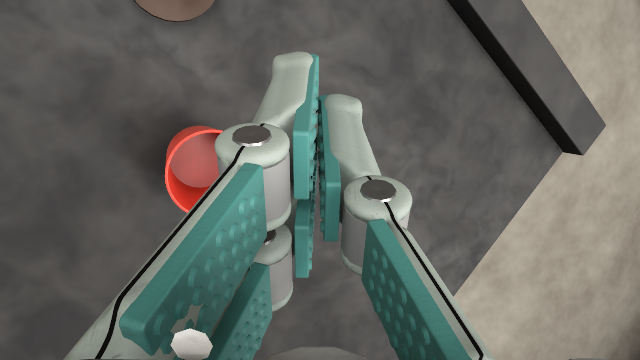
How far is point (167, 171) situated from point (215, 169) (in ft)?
0.303

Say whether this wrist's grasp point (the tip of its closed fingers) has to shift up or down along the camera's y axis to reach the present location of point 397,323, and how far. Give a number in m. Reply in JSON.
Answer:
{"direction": "down", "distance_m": 0.036}

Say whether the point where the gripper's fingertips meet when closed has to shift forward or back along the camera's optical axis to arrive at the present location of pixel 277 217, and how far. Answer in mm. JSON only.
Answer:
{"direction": "back", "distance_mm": 38}

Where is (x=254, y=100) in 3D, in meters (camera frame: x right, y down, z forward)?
(-0.062, -0.075, 0.426)

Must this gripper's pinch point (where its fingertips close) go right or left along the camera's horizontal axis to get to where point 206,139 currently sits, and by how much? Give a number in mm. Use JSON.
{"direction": "left", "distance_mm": 102}

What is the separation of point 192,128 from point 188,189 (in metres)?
0.056

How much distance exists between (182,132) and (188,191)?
0.051m

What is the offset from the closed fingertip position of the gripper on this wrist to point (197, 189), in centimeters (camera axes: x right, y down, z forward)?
(-11.0, 1.9, 27.6)

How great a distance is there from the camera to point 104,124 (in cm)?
38.4

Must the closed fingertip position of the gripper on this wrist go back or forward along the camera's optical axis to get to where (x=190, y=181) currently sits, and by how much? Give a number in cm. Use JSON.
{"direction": "forward", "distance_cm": 27.9}

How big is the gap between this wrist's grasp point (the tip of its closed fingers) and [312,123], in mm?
29

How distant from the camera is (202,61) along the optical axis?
1.320ft

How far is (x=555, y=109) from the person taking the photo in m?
0.523

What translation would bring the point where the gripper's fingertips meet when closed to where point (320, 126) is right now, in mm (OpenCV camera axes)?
(1, -6, 2)

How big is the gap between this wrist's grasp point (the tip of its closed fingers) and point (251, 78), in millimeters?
307

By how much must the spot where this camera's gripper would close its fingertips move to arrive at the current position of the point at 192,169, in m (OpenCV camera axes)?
(-0.115, 0.001, 0.277)

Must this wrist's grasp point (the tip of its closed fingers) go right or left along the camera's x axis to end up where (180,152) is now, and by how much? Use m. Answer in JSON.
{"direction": "left", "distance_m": 0.124}

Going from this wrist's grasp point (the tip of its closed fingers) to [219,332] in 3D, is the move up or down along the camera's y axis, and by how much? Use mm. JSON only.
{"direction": "down", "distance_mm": 39}

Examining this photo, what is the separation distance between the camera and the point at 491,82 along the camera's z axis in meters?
0.520

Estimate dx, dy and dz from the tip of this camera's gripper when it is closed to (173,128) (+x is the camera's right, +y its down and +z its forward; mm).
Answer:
(-131, -36, 273)
